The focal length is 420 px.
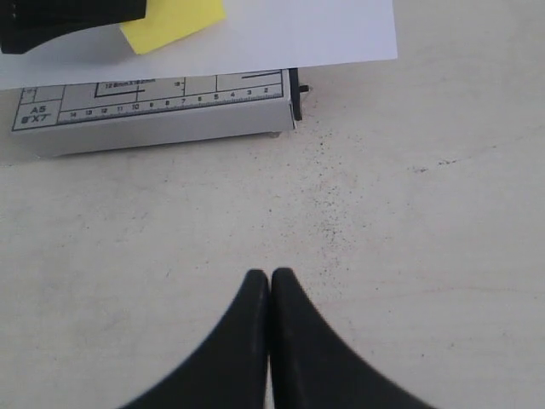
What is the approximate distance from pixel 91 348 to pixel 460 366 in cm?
18.6

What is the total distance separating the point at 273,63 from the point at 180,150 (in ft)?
0.27

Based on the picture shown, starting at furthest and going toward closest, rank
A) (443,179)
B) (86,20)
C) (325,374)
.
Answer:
(443,179), (86,20), (325,374)

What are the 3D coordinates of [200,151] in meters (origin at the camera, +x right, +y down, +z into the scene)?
(-0.045, -0.023, 0.268)

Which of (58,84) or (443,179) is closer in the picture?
(443,179)

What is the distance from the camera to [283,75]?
238 mm

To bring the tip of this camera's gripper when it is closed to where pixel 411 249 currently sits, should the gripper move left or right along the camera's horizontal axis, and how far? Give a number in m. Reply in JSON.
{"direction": "right", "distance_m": 0.074}

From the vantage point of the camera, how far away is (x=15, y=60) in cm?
27.8

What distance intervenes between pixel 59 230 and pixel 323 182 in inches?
6.46

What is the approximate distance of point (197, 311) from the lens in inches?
8.88

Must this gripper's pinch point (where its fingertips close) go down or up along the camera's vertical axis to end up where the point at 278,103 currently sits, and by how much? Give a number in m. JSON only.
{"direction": "up", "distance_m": 0.078}

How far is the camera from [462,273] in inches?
8.36

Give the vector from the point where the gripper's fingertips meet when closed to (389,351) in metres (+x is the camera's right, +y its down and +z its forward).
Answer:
(0.057, 0.047, 0.083)

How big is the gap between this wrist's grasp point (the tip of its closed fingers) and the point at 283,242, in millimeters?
114

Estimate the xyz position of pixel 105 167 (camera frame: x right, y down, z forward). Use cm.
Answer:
(-10.8, -1.3, 27.4)

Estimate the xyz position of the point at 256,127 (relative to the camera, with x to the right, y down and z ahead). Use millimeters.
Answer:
(-9, -36, 253)

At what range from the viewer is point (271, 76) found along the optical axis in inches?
9.41

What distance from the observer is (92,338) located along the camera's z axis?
22.9 centimetres

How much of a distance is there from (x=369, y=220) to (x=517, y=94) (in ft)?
0.38

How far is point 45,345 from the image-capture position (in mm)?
231

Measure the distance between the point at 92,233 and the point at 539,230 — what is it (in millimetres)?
248

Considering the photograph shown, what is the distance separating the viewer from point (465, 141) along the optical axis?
0.793ft

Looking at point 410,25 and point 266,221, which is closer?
point 266,221

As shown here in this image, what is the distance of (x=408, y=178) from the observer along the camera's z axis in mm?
238

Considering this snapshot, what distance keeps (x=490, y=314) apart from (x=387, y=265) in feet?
0.17

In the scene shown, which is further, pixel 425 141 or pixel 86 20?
pixel 425 141

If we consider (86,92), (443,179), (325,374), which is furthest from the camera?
(86,92)
